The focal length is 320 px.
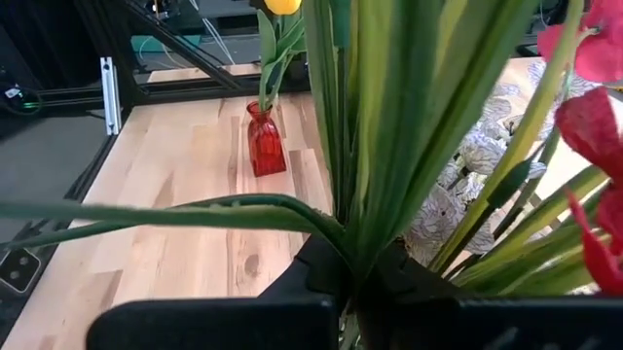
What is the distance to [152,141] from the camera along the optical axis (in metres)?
0.545

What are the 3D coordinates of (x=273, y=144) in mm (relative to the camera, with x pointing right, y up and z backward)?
(-68, 46, -481)

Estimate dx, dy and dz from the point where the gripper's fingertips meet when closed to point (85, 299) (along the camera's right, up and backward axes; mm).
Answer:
(-263, -117, -228)

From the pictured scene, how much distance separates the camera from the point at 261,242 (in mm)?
393

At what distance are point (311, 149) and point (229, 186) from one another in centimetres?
14.9

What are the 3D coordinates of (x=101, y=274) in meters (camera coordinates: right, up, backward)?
(-0.249, -0.115, -0.359)

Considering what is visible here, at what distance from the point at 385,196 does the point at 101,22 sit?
705 millimetres

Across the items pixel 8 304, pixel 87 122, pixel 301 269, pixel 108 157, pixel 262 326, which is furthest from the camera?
pixel 87 122

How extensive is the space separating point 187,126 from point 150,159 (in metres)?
0.100

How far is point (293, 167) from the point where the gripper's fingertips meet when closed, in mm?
390

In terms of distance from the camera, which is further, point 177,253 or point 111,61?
point 111,61

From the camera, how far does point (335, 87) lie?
0.082m

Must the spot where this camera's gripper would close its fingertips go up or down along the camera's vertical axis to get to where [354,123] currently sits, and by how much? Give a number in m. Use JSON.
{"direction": "up", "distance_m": 0.032}

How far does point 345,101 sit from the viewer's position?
0.268 ft

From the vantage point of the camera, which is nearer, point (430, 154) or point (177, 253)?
point (430, 154)

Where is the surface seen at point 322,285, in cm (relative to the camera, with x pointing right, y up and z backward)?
(0.1, -2.2, -6.1)

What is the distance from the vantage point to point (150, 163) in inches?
19.69

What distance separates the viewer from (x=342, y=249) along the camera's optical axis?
80 millimetres

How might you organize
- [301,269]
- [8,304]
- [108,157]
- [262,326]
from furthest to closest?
[108,157] > [8,304] > [301,269] > [262,326]

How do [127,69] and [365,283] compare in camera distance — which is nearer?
[365,283]

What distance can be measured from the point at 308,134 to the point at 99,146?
1.173 feet

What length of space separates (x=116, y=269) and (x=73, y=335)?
0.242ft

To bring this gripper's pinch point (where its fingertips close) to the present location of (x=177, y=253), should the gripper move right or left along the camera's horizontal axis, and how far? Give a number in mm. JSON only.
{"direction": "left", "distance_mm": 181}

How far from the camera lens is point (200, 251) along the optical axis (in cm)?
38.4

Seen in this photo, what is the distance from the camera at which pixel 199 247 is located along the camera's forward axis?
387mm

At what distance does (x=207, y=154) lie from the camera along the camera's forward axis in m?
0.519
